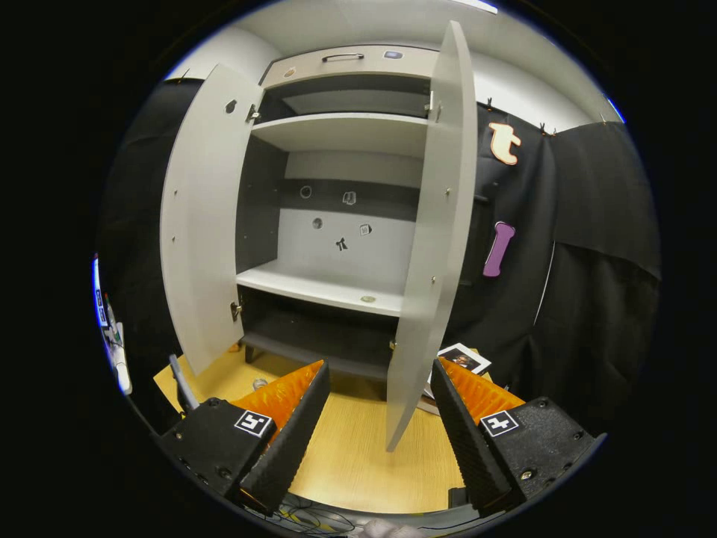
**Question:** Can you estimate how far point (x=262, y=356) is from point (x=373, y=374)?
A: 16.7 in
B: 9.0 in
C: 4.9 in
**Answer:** A: 16.7 in

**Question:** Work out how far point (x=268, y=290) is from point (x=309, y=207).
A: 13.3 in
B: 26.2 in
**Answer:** A: 13.3 in

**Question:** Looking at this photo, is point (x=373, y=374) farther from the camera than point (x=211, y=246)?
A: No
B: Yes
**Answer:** B: Yes

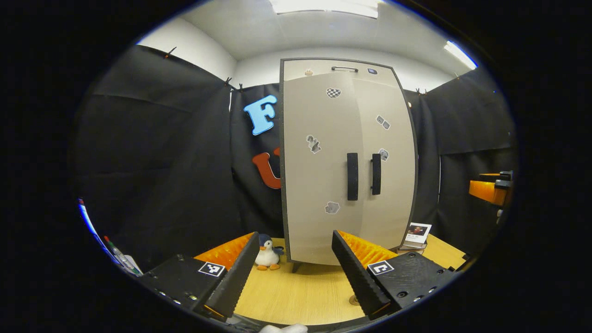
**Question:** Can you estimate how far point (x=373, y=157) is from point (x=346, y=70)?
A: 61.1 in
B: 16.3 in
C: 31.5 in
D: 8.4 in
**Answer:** B: 16.3 in

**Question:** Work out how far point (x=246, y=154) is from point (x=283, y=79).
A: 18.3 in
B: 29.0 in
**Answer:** B: 29.0 in

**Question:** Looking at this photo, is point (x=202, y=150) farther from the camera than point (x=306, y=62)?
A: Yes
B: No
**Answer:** A: Yes

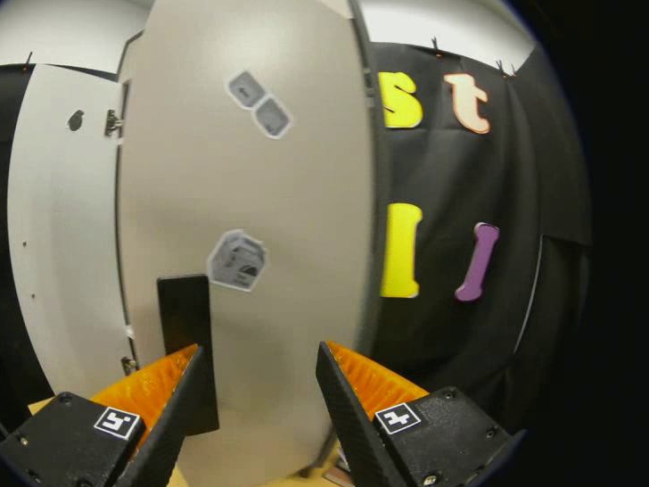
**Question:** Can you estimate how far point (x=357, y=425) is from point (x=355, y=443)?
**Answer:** 0.4 in

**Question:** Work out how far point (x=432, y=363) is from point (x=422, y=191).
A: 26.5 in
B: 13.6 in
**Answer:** A: 26.5 in

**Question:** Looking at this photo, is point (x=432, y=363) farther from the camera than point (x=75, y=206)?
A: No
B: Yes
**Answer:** B: Yes

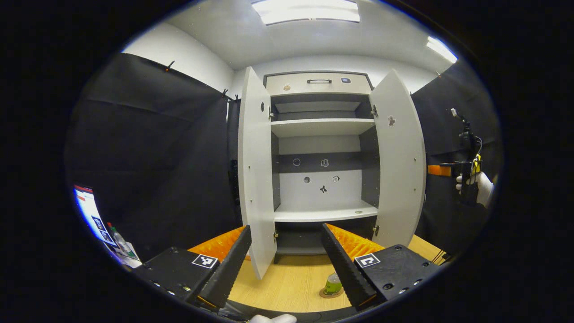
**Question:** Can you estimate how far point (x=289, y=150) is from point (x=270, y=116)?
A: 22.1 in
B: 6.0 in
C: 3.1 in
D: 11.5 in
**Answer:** D: 11.5 in

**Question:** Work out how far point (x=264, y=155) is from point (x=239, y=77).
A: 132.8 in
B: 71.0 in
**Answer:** B: 71.0 in

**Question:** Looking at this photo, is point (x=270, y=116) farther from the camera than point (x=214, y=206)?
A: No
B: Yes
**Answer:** A: No

